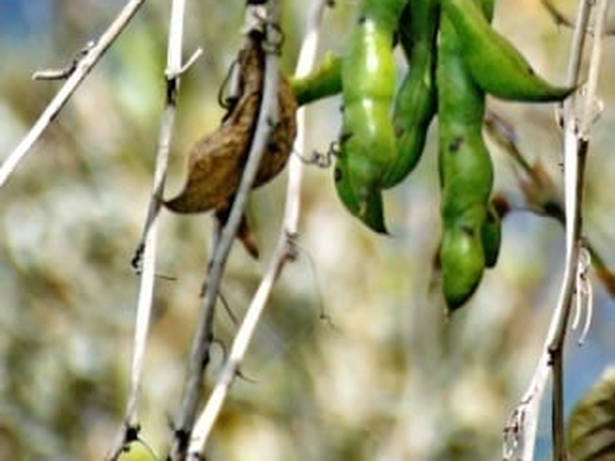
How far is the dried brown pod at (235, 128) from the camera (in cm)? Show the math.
Edge pixels: (261, 34), (170, 212)
True size ≈ 8.4 cm
Size in pixels = sqrt((261 - 170)^2 + (212 - 34)^2) = 200 px
Focal length ≈ 23610 px
Depth = focal length * true size / size in pixels = 23610 * 8.4 / 200 = 991.6 cm
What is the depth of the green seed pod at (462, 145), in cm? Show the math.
Edge pixels: (449, 22), (451, 312)
True size ≈ 12.2 cm
Size in pixels = sqrt((451 - 449)^2 + (312 - 22)^2) = 290 px
Depth = focal length * true size / size in pixels = 23610 * 12.2 / 290 = 993.2 cm
